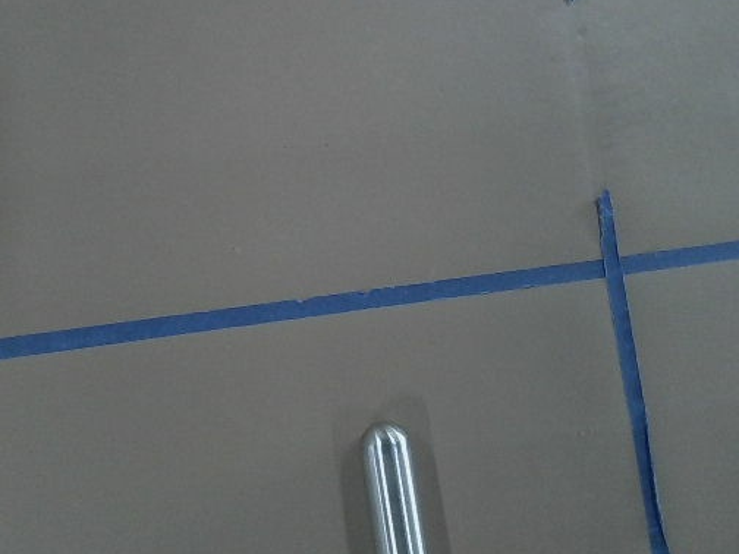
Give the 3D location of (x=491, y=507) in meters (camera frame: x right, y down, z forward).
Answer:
(0.061, 0.115, 0.346)

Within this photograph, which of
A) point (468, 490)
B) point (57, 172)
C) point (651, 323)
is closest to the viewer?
point (57, 172)

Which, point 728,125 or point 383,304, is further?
point 728,125

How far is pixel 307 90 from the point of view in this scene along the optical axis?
347mm

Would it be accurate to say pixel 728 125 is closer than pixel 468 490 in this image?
No

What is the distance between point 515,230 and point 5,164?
0.256 metres

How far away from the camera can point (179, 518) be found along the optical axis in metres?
0.322

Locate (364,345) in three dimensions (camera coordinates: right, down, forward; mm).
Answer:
(-3, 34, 342)

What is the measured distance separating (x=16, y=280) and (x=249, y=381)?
121mm

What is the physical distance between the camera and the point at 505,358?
13.91 inches

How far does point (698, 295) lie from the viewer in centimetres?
37.3

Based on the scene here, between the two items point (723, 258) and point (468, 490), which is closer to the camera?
point (468, 490)

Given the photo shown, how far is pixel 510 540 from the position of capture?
34.7 centimetres

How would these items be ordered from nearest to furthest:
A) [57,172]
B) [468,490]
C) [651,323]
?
[57,172], [468,490], [651,323]

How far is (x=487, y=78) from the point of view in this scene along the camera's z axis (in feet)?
1.191

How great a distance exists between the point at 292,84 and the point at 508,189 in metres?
0.125

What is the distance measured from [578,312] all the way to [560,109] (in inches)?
4.30

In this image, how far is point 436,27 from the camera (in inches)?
14.19

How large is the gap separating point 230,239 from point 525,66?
0.597 feet

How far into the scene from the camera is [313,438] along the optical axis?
0.335 m

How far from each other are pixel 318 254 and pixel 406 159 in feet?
0.222

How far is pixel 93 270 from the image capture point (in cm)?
32.4

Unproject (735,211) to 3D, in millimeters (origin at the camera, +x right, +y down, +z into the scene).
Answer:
(200, -36, 380)
